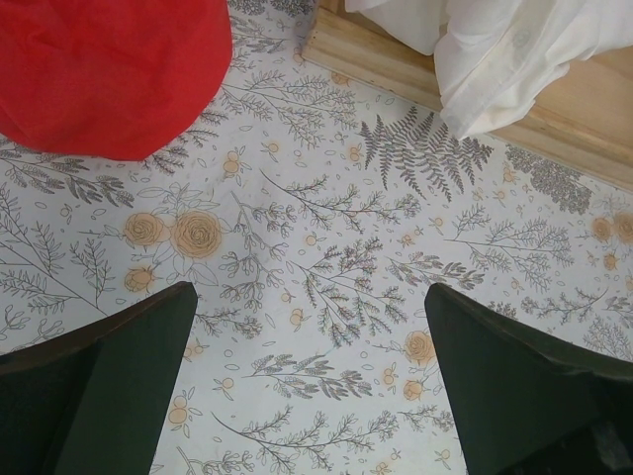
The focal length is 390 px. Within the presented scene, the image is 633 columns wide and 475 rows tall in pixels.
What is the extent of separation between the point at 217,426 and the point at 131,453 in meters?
0.214

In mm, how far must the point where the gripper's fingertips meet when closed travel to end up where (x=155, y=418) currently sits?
67

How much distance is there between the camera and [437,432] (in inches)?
13.64

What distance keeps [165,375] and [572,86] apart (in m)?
0.550

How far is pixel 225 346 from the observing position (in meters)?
0.305

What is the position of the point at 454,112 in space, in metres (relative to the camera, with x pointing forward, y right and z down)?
(0.328, 0.116, -0.112)

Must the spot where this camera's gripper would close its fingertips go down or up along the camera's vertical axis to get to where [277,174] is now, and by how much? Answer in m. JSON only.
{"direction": "up", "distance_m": 0.079}

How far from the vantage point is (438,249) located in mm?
379

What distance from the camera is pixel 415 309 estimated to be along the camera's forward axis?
361 mm

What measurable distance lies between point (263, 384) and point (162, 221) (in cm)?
15.4

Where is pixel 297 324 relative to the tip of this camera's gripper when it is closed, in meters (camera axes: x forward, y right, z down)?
(0.176, -0.015, 0.050)

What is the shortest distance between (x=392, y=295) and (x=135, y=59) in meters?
0.289

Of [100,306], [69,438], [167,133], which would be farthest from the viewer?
[167,133]

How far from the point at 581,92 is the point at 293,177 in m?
0.390

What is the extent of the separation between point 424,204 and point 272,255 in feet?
0.533

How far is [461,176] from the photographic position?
1.320 ft

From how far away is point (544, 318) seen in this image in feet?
1.324

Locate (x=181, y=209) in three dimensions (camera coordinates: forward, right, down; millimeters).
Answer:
(313, -112, -27)

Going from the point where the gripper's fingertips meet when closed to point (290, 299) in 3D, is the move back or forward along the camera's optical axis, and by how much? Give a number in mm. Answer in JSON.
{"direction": "forward", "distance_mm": 178}

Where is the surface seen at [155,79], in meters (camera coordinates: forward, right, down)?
(0.296, -0.127, -0.126)

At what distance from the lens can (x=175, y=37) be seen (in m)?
0.303

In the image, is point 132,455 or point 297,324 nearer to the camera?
point 132,455

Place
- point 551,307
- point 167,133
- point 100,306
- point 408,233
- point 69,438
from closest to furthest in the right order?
point 69,438 → point 100,306 → point 167,133 → point 408,233 → point 551,307

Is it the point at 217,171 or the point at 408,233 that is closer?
the point at 217,171

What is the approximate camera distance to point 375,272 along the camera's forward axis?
13.97 inches

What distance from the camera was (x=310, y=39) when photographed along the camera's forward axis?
342 millimetres

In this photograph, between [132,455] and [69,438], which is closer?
[69,438]
